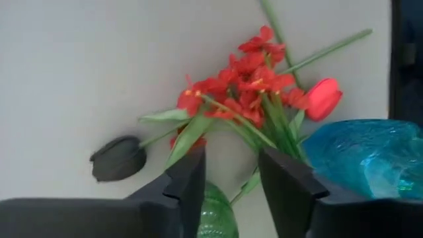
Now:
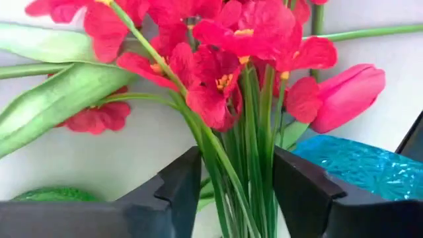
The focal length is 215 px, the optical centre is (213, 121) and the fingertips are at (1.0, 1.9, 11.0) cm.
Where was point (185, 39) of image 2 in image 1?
[228, 96]
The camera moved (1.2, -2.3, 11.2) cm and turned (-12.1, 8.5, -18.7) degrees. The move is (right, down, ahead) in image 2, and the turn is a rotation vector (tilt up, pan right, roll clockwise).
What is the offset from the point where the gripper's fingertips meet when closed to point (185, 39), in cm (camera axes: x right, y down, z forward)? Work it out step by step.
In image 1: (228, 96)
Lens distortion: small
Without the rotation = (228, 96) rotated by (12.1, -8.5, 18.7) degrees = (212, 50)
Parallax in x = 212 − 185 = 27 px
Pixels from centre = 212 − 213 = -1 px
Depth = (focal length × move right − pixels from centre × move ahead) ÷ parallax = (215 × 1.2 − (-1) × 11.2) ÷ 27 = (258 − (-11.2)) ÷ 27 = 269.2 ÷ 27 = 10.0 cm
Right of the camera = (x − centre x) × depth ÷ focal length = (185 − 213) × 10.0 ÷ 215 = -1.3 cm
Down from the camera = (y − centre y) × depth ÷ focal length = (39 − 121) × 10.0 ÷ 215 = -3.8 cm
From the fingertips = (right, down, depth) − fingertips = (-1.3, -3.8, 10.0) − (1.0, 1.9, 11.0) = (-2.3, -5.7, -1.0) cm
Between the fingers? no
